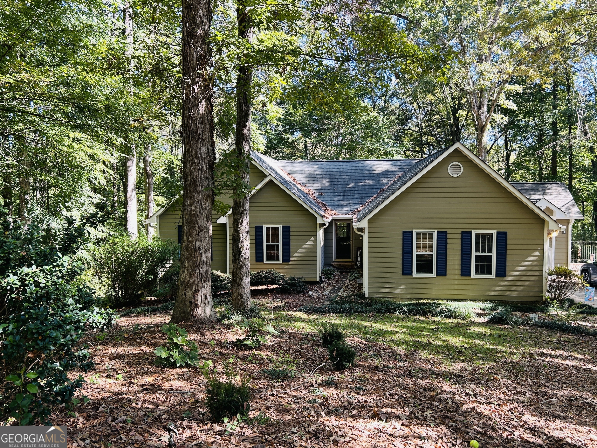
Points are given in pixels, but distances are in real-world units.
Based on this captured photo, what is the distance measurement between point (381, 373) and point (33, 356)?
4395mm

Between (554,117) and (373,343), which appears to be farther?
(554,117)

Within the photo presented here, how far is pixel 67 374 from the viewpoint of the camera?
175 inches

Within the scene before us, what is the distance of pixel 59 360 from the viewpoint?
120 inches

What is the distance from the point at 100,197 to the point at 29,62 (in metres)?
6.20

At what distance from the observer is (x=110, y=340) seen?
5711mm

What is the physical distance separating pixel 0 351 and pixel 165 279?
32.9ft

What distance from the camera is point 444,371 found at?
5.59 metres

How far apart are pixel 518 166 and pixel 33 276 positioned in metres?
33.4

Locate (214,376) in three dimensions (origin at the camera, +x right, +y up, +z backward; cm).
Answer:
(-108, -196, -447)

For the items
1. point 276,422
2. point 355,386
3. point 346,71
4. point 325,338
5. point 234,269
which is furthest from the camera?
point 234,269

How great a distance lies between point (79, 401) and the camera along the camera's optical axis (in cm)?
354

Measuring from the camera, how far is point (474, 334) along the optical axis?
8023 millimetres

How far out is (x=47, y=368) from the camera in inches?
107

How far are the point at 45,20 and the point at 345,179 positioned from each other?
14104 mm

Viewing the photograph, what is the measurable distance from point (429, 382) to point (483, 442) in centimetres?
142

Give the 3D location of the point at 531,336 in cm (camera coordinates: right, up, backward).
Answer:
(541, -260, -805)

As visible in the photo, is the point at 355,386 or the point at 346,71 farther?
the point at 346,71

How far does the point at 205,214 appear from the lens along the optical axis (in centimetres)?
613

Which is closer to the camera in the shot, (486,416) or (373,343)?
(486,416)

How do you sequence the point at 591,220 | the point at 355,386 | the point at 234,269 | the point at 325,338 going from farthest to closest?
the point at 591,220 > the point at 234,269 > the point at 325,338 > the point at 355,386

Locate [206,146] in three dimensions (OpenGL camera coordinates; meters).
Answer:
(-1.65, 1.40, -6.23)

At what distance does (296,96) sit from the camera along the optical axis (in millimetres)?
7781
